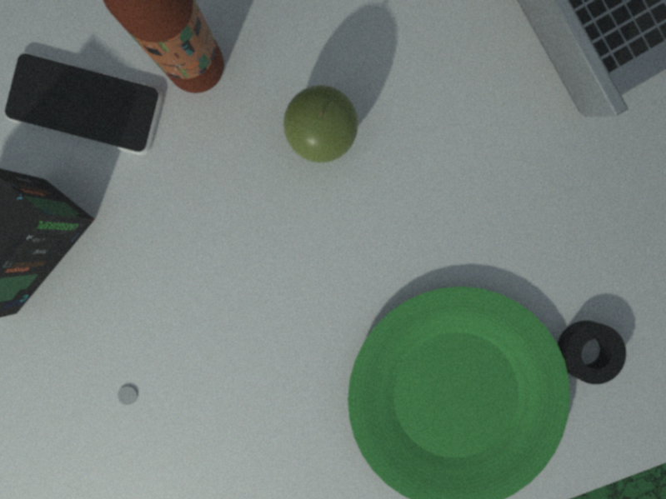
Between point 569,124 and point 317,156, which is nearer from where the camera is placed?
point 317,156

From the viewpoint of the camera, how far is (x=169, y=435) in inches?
18.01

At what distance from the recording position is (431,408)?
18.24 inches

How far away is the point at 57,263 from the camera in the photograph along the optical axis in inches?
17.66

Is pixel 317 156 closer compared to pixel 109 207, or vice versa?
pixel 317 156

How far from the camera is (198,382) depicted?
1.502 ft

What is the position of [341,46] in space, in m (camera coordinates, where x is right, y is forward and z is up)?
(0.009, 0.458, 0.214)

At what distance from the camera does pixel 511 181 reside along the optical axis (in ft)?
1.531

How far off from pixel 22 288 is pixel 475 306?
0.453 metres

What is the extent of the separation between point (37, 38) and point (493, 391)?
0.601 meters

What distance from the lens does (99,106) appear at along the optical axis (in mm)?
441

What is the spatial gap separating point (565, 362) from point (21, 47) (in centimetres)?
65.2

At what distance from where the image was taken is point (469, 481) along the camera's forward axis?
0.459 m

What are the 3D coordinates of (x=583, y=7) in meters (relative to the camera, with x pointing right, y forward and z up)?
(0.261, 0.453, 0.252)

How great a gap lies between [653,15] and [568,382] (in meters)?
0.396

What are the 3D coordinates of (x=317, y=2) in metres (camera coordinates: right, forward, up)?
(-0.017, 0.456, 0.260)

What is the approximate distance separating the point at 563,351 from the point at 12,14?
0.670m

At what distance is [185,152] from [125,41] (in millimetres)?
130

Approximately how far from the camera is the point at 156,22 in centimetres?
31.3

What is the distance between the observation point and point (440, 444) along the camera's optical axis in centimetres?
46.4
